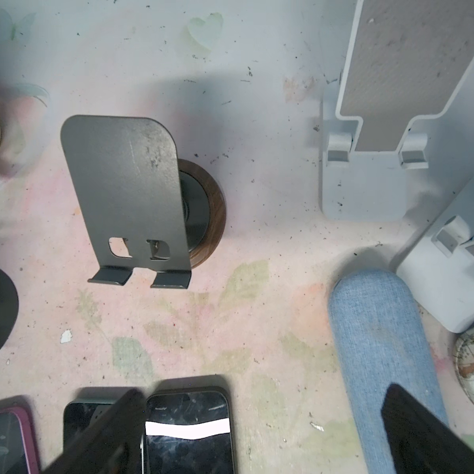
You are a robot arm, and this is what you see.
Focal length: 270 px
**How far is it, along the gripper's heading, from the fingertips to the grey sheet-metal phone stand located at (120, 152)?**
About 0.096 m.

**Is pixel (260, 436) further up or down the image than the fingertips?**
In the image, pixel (260, 436) appears further down.

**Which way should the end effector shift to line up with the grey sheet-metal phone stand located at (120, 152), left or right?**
The answer is left.

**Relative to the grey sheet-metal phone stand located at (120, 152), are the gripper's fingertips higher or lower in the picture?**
The gripper's fingertips are lower in the picture.

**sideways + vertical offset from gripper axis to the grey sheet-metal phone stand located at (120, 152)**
You'd move 0.076 m to the left and 0.065 m up.

